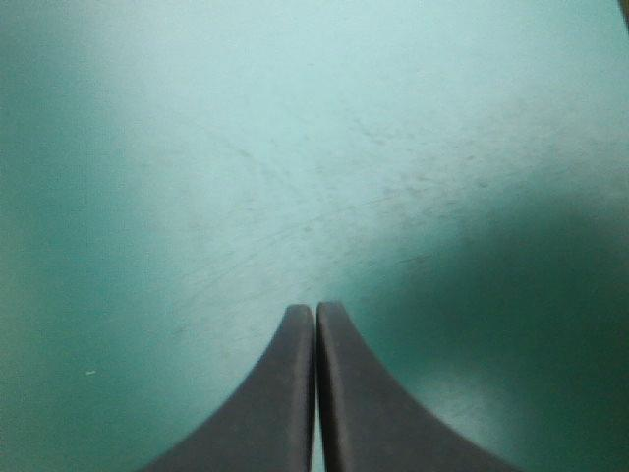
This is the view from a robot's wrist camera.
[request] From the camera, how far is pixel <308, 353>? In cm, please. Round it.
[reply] 9
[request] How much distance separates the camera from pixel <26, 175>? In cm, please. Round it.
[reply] 36
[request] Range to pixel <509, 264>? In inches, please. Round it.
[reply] 14
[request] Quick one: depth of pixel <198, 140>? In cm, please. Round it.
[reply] 38
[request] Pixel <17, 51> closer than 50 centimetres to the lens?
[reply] yep
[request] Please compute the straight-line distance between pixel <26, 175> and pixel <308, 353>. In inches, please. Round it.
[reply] 13
